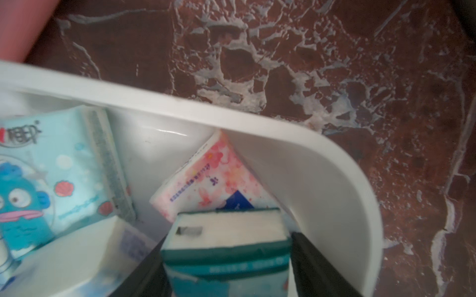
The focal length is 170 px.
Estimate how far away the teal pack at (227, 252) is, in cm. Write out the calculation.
Actual size ≈ 5.0 cm
Edge pixels: (161, 252), (290, 252)
Size in pixels = 290 − 161 = 129 px
Distance = focal length × actual size / size in pixels = 170 × 5.0 / 129 = 6.6 cm
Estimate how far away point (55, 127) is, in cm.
7.9
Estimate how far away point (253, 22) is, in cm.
10.9
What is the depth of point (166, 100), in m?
0.051
